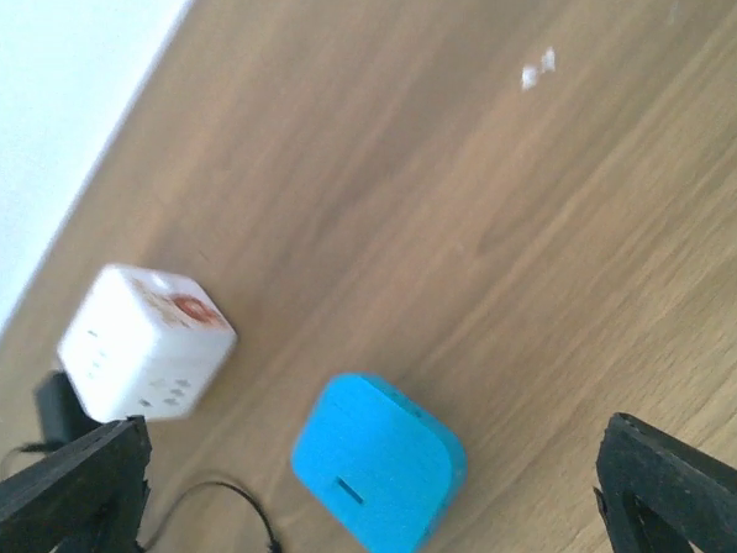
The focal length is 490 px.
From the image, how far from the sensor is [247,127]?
11.16 inches

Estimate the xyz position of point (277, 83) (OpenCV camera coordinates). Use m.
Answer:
(-0.053, -0.111, 0.277)

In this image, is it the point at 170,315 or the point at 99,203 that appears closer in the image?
the point at 170,315

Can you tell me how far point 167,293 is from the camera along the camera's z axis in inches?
9.63

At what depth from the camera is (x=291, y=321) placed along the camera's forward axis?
0.24m

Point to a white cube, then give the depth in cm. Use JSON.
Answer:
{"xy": [147, 357], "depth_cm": 21.8}

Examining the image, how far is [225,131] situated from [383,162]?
119mm

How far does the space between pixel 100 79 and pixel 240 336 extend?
23.6 centimetres

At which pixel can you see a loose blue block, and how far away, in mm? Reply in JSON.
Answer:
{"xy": [378, 467], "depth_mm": 187}

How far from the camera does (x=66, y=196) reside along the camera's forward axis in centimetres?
38.0

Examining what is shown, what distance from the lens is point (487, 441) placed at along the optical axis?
0.605 ft

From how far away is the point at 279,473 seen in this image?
0.23m

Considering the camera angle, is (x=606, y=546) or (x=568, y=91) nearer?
(x=606, y=546)

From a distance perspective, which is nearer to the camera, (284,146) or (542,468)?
(542,468)

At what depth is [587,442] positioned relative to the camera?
167 millimetres

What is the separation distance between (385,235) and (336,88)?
8.9 centimetres

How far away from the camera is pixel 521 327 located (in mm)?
185

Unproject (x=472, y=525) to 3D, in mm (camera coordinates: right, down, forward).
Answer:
(39, 94, 182)

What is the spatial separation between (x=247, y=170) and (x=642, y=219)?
0.663 feet
